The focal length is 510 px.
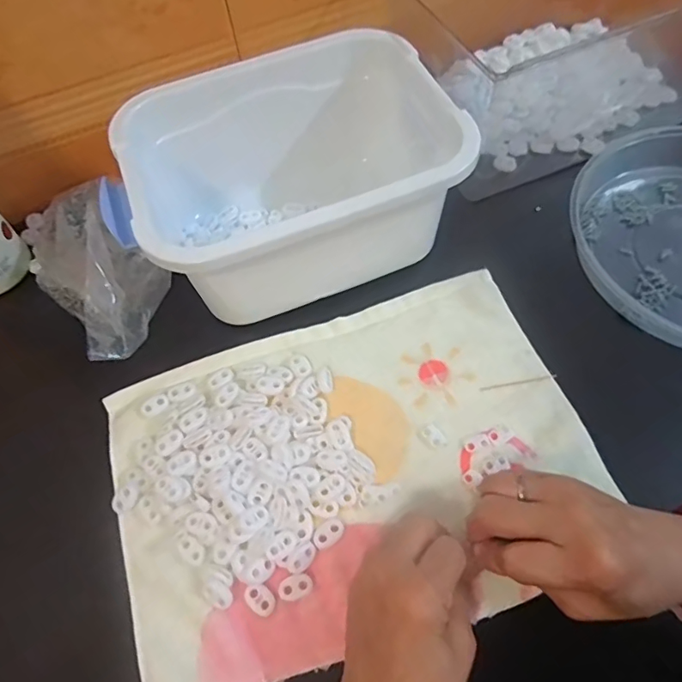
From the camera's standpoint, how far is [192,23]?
454 mm

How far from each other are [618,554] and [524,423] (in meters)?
0.120

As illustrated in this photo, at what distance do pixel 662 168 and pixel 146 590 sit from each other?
0.567m

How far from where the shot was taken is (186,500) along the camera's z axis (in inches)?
13.91

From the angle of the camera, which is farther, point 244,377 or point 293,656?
point 244,377

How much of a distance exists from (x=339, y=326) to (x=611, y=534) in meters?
0.243

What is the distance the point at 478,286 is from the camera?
434mm

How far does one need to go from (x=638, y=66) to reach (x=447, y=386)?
17.39 inches

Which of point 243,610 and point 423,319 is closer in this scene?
point 243,610

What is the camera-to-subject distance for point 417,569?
0.273 metres

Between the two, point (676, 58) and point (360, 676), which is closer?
point (360, 676)

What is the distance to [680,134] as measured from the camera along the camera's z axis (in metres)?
0.478

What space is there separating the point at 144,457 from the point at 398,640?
0.730ft

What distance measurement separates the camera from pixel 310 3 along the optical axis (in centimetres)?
48.1

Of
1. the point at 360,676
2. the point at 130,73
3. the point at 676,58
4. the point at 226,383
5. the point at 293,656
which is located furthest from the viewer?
the point at 676,58

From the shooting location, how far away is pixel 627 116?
0.534 metres

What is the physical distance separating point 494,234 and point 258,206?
23.3 cm

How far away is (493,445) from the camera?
1.214 feet

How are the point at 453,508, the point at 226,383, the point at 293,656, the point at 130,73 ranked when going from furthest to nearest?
the point at 130,73
the point at 226,383
the point at 453,508
the point at 293,656

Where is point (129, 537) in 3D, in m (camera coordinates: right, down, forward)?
(-0.148, 0.137, 0.355)

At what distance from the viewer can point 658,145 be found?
48.0 centimetres

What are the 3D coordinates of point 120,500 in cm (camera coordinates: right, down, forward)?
(-15.6, 11.3, 36.1)

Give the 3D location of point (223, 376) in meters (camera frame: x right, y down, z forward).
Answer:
(-0.094, 0.029, 0.410)
